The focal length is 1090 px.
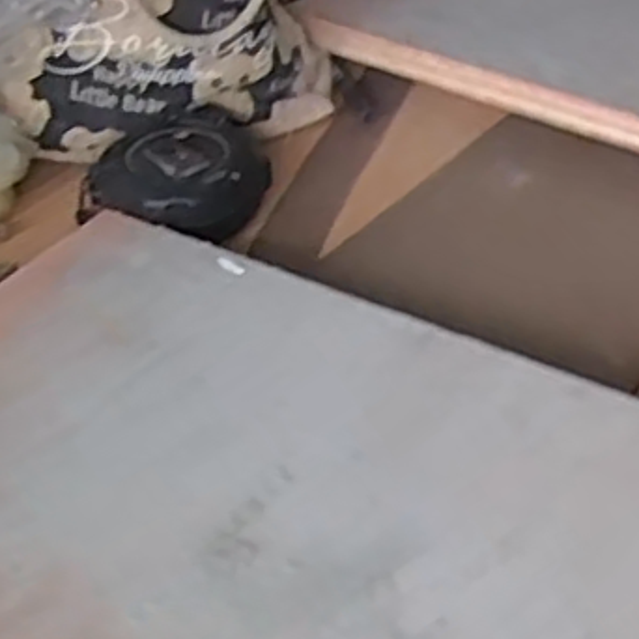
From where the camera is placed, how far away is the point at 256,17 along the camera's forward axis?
0.59m

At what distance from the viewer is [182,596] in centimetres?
37.7

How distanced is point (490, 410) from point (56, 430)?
0.570ft

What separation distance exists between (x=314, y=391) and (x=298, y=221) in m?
0.16

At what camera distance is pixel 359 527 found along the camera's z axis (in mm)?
392

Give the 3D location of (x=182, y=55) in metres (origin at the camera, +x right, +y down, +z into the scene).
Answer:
(-0.074, -0.143, 0.583)

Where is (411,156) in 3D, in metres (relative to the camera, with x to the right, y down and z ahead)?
(0.055, -0.097, 0.635)

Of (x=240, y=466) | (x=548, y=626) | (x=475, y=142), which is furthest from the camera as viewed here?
(x=475, y=142)

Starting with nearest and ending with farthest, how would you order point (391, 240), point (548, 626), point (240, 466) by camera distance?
point (548, 626), point (240, 466), point (391, 240)

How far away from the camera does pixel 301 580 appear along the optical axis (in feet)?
1.24

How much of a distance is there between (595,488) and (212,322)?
18.5 centimetres

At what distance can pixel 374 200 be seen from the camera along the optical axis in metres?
0.60

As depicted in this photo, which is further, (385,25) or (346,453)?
(385,25)

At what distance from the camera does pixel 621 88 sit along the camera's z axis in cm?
59.8

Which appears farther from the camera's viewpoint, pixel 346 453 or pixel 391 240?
pixel 391 240

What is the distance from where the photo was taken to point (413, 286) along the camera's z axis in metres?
0.52

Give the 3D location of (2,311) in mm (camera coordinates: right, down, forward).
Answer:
(-146, -4, 508)

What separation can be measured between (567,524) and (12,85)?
386mm

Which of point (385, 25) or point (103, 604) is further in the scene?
point (385, 25)

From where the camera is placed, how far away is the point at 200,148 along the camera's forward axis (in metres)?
0.58

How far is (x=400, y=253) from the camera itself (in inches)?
21.42

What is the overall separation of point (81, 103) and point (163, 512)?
0.28m

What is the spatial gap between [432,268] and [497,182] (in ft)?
0.33
